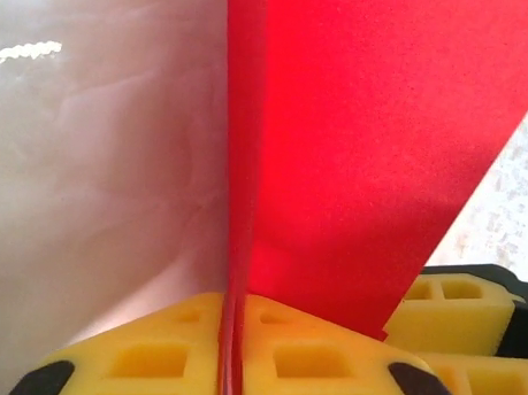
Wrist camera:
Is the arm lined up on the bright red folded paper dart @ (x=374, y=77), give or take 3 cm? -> no
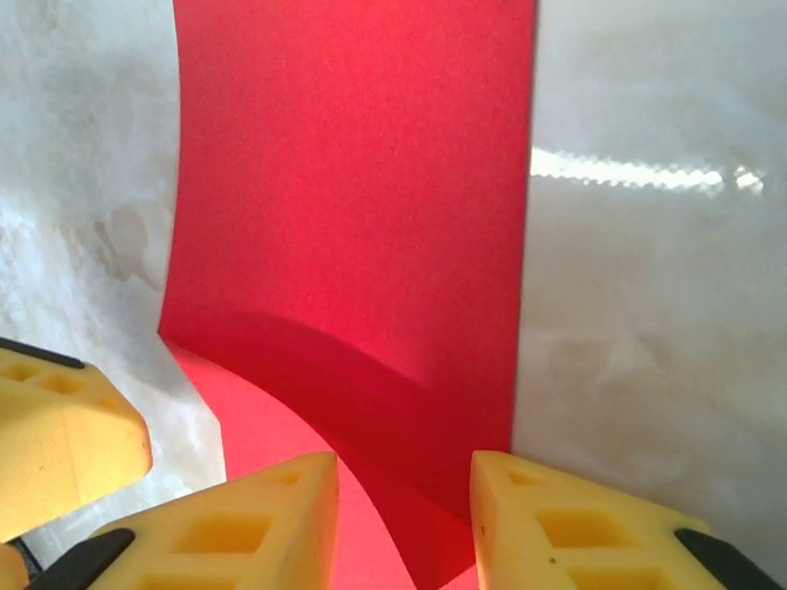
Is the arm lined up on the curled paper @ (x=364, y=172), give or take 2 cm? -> no
